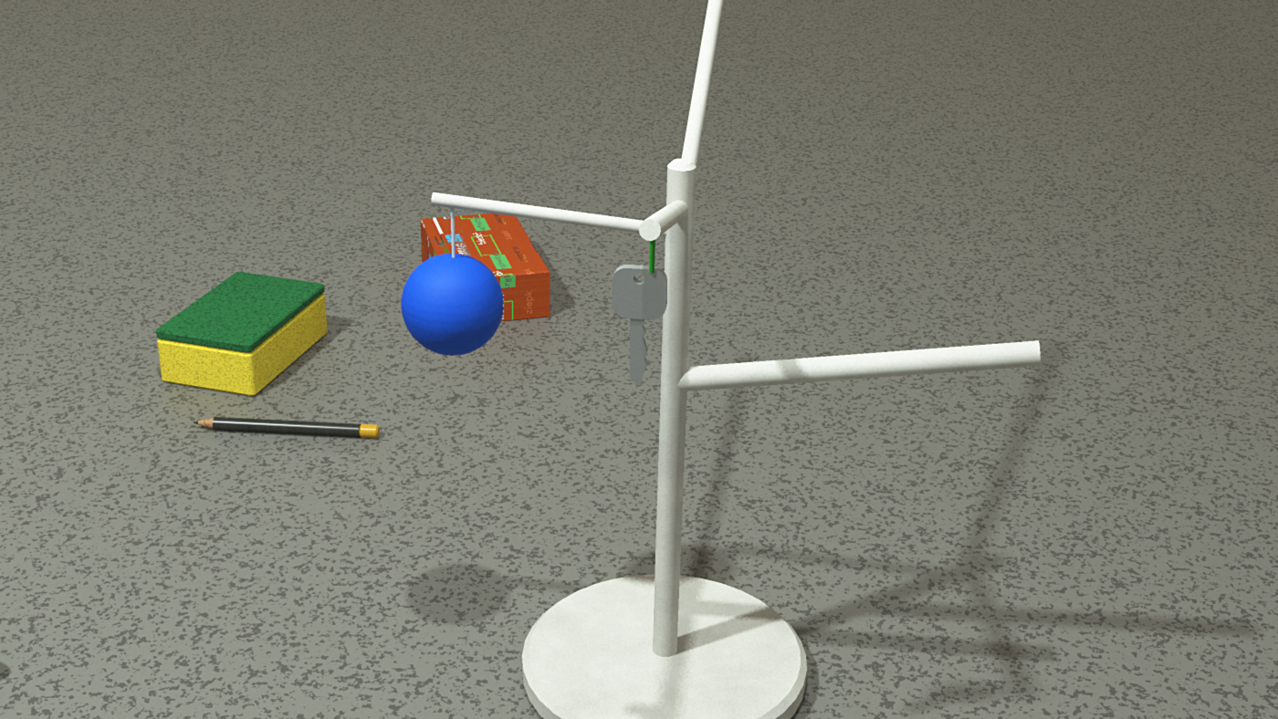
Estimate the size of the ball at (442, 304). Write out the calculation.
Real size ≈ 4.2 cm
Edges: (401, 304), (503, 304)
Size in the image = 503 - 401 = 102 px
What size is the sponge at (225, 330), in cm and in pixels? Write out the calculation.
Real size ≈ 9.4 cm
Edges: (166, 322), (313, 343)
Size in the image = √((313 - 166)² + (343 - 322)²) = 148 px
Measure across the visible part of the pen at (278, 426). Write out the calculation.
Real size ≈ 11.0 cm
Edges: (193, 422), (379, 431)
Size in the image = √((379 - 193)² + (431 - 422)²) = 186 px
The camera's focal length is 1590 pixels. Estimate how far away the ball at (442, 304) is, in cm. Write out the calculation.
Depth = focal length · real size / size in the image = 1590 · 4.2 / 102 = 65.5 cm
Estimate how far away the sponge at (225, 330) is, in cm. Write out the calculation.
Depth = focal length · real size / size in the image = 1590 · 9.4 / 148 = 101.0 cm
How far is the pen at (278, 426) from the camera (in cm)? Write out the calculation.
Depth = focal length · real size / size in the image = 1590 · 11.0 / 186 = 94.0 cm
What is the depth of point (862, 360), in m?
0.648
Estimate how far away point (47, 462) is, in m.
0.897
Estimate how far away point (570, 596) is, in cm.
76.4
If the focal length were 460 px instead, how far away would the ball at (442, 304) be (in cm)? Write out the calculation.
Depth = focal length · real size / size in the image = 460 · 4.2 / 102 = 18.9 cm
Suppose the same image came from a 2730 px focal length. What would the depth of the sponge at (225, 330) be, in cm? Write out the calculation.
Depth = focal length · real size / size in the image = 2730 · 9.4 / 148 = 173.4 cm
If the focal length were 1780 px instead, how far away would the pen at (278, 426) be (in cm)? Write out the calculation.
Depth = focal length · real size / size in the image = 1780 · 11.0 / 186 = 105.3 cm
